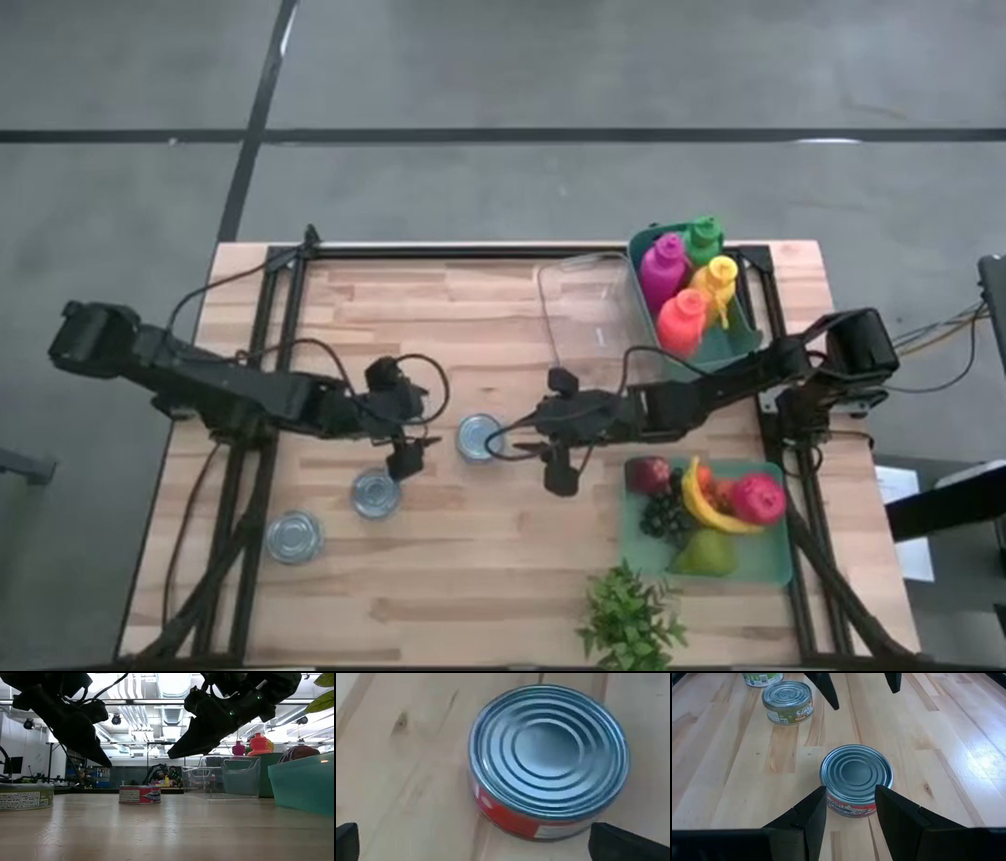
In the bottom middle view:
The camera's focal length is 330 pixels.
depth offset the point at (560, 675) relative to the can at (548, 759): 7.1 centimeters.
depth at the point at (476, 768): 17.0 centimeters.
depth at the point at (666, 813): 20.5 centimeters.
